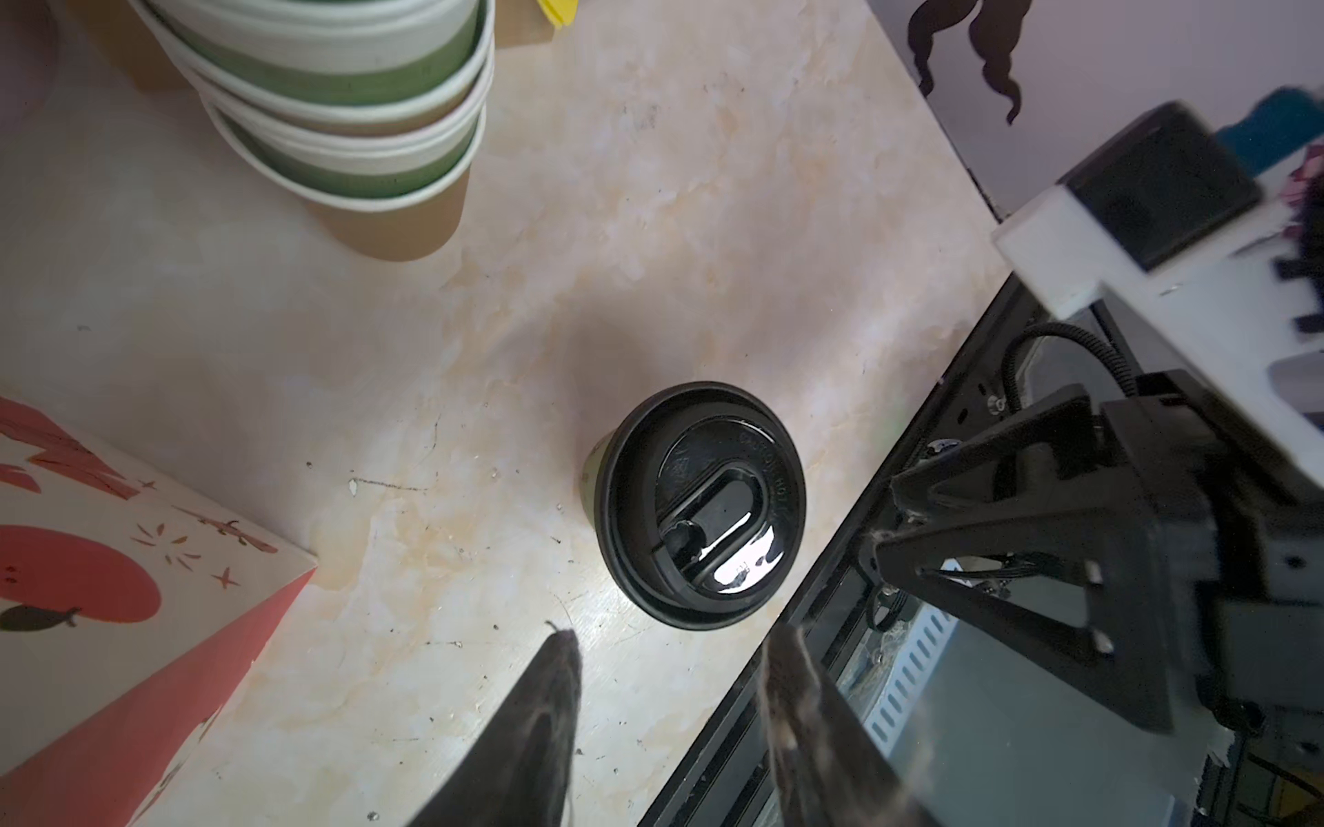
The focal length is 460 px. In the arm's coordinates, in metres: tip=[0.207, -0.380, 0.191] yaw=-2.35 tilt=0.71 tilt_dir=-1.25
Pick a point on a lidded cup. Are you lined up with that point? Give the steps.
Lidded cup: pixel (698, 505)
Spot straight below the gripper: (546, 542)
Error right in the picture ≈ 0.036 m
Error up in the picture ≈ 0.024 m
Picture right, in the arm's axes = (cos(yaw), sin(yaw)) = (cos(-2.35), sin(-2.35)) = (-0.703, -0.711)
Picture up, in the arm's axes = (-sin(yaw), cos(yaw)) = (0.711, -0.703)
Move = error right × picture right + error up × picture up = 0.036 × (-0.703, -0.711) + 0.024 × (0.711, -0.703) = (-0.008, -0.042) m
Goal = tip + move = (0.207, -0.380) + (-0.008, -0.042) = (0.199, -0.422) m
Distance to move = √((-0.008)² + (-0.042)²) = 0.043 m
Lined up (within 0.02 m)? 0.043 ≥ 0.02, so no
